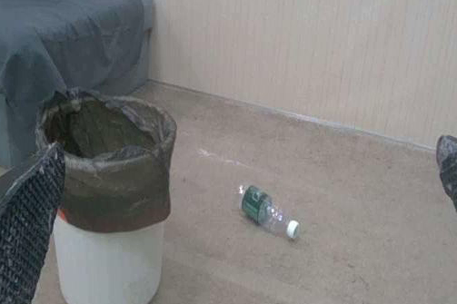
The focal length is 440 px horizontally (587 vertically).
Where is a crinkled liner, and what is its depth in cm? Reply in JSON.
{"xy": [138, 158], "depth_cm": 71.6}
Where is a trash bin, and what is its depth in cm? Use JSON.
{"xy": [108, 123], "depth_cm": 89.7}
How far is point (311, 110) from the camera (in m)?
1.680
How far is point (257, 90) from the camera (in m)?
1.729
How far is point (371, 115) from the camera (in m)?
1.610
